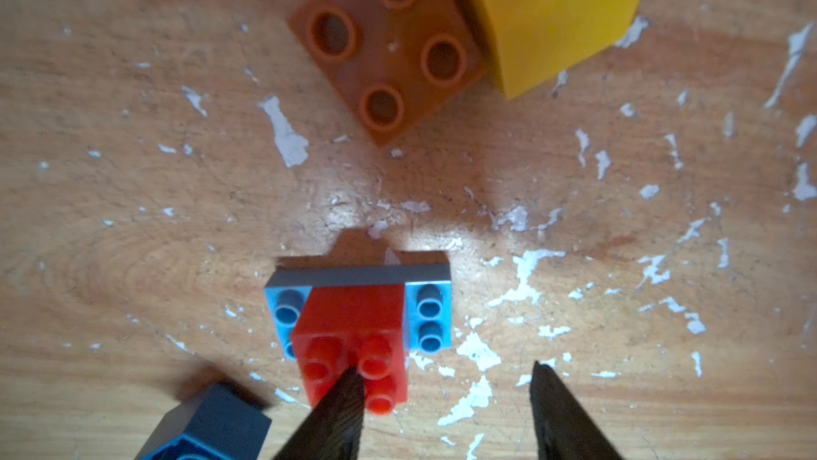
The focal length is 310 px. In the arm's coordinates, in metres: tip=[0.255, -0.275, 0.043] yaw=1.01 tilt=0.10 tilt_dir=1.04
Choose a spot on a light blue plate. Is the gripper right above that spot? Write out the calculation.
Light blue plate: at (429, 320)
Spot straight below the gripper: (437, 333)
Gap right in the picture ~ -0.003 m
Gap up in the picture ~ 0.006 m
Picture right, in the arm's axes = (cos(yaw), sin(yaw)) = (cos(1.01), sin(1.01)) = (0.532, 0.847)
Picture up, in the arm's axes = (-sin(yaw), cos(yaw)) = (-0.847, 0.532)
Move = gap right * picture right + gap up * picture up = -0.003 * (0.532, 0.847) + 0.006 * (-0.847, 0.532) = (-0.007, 0.001) m
Target = tip + move = (0.255, -0.275) + (-0.007, 0.001) = (0.248, -0.274) m
Distance to move = sqrt((-0.007)**2 + 0.001**2) = 0.007 m
Lined up (within 0.02 m)? 0.007 < 0.02, so yes
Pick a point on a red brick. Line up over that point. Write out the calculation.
Red brick: at (353, 342)
Spot straight below the gripper: (437, 333)
Gap right in the picture ~ -0.026 m
Gap up in the picture ~ 0.013 m, ignoring height (the point only appears below the landing spot because of the viewpoint)
Picture right, in the arm's axes = (cos(yaw), sin(yaw)) = (cos(1.01), sin(1.01)) = (0.532, 0.847)
Picture up, in the arm's axes = (-sin(yaw), cos(yaw)) = (-0.847, 0.532)
Move = gap right * picture right + gap up * picture up = -0.026 * (0.532, 0.847) + 0.013 * (-0.847, 0.532) = (-0.025, -0.015) m
Target = tip + move = (0.255, -0.275) + (-0.025, -0.015) = (0.230, -0.290) m
Distance to move = sqrt((-0.025)**2 + (-0.015)**2) = 0.029 m
Lined up before the move (within 0.02 m)? 0.029 >= 0.02, so no
